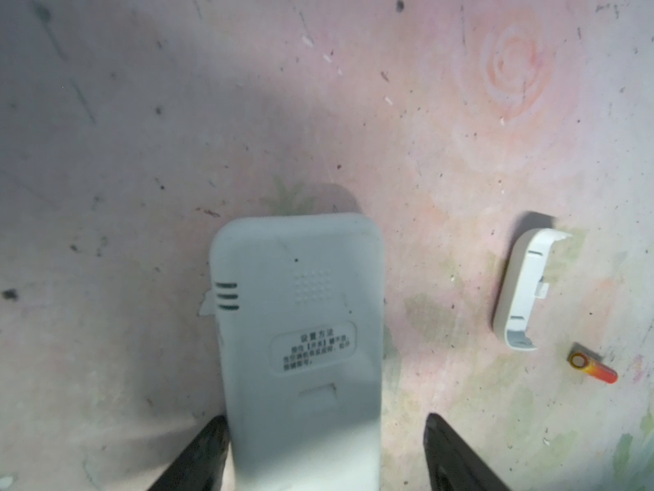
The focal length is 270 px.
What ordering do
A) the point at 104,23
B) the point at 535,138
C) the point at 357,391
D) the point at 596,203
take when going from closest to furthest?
the point at 104,23
the point at 357,391
the point at 535,138
the point at 596,203

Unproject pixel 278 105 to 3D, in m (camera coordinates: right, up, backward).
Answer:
(-0.014, 0.038, -0.083)

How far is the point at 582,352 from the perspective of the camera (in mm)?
169

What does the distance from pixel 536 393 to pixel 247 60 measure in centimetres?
21.1

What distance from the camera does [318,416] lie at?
0.087 metres

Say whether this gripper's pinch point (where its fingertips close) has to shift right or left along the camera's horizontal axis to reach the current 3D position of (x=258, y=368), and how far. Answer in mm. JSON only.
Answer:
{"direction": "left", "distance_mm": 18}

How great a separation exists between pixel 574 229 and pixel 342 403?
147 millimetres

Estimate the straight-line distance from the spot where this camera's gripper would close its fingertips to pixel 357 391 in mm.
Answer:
17

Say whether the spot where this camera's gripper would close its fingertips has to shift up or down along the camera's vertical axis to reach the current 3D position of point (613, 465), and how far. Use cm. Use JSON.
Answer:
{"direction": "down", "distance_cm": 11.4}

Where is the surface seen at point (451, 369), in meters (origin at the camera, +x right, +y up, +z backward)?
(0.059, -0.056, -0.128)

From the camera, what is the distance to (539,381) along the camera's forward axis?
0.517 feet

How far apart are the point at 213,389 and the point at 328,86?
0.098m

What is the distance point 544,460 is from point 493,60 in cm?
22.6

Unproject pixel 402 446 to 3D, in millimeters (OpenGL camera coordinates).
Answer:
(36, -89, -124)

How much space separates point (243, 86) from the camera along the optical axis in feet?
0.260

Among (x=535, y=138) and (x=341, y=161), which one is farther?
(x=535, y=138)

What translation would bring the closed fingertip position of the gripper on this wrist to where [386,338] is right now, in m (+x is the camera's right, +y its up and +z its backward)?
(0.026, 0.022, -0.021)

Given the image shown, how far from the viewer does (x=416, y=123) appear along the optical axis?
10.1 centimetres

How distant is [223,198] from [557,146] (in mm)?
146

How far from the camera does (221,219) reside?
8.2 cm

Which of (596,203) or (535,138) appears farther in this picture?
(596,203)

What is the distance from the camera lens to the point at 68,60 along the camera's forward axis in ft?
0.215

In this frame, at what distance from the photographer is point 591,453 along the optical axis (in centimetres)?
20.0

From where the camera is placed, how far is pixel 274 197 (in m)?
0.087

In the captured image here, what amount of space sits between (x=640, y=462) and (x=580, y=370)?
7.39 inches

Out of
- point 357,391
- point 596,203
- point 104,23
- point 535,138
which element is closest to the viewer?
point 104,23

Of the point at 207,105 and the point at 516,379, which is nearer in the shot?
the point at 207,105
